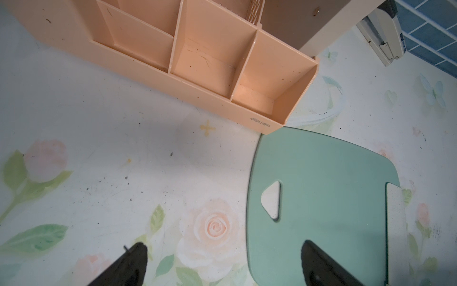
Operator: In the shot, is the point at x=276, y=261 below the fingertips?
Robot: Yes.
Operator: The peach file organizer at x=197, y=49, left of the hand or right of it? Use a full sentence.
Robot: To center on the peach file organizer at x=197, y=49, the arm must translate left.
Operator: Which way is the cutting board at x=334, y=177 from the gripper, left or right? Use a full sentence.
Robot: To center on the cutting board at x=334, y=177, the arm must translate right.
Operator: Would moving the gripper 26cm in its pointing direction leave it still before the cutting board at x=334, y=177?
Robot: no
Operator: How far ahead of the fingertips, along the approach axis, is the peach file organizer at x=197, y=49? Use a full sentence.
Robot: Along the gripper's pointing direction, the peach file organizer at x=197, y=49 lies ahead of the fingertips by 186mm.
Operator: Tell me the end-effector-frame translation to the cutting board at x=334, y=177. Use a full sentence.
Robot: The fingertips will meet the cutting board at x=334, y=177 after a gripper-frame move of 202mm right, 90mm down and 180mm forward.
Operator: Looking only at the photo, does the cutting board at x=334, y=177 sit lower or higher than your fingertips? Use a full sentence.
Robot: The cutting board at x=334, y=177 is higher in the photo.
